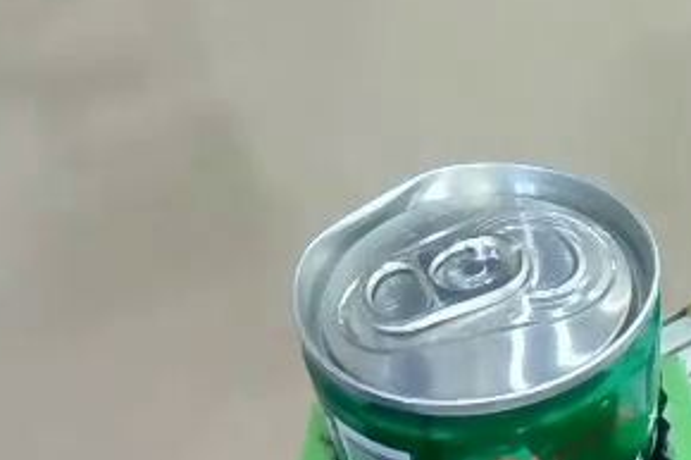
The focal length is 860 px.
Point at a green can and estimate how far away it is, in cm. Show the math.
Pixel: (475, 311)
Endpoints: (337, 440), (654, 440)
Span in the image = 654 - 337 = 317 px
True span ≈ 4.8 cm
Distance from the camera = focal length * true span / span in the image = 860 * 4.8 / 317 = 13.0 cm
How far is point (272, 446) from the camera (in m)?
0.477
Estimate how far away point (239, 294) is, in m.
0.463
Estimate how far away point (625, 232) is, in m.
0.127
